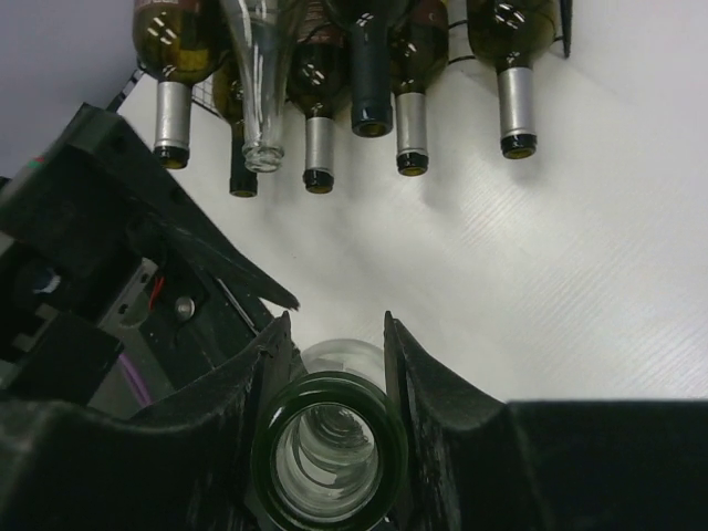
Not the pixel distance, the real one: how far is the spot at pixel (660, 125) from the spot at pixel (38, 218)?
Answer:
43.7 cm
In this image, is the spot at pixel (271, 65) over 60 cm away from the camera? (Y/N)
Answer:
N
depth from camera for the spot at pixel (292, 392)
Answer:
8.5 cm
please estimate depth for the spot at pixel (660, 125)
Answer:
36.0 cm
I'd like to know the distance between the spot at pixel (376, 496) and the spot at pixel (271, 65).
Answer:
33.7 cm
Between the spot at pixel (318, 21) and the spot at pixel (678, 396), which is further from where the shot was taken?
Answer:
the spot at pixel (318, 21)
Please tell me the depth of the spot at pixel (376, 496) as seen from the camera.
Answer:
8.2 cm
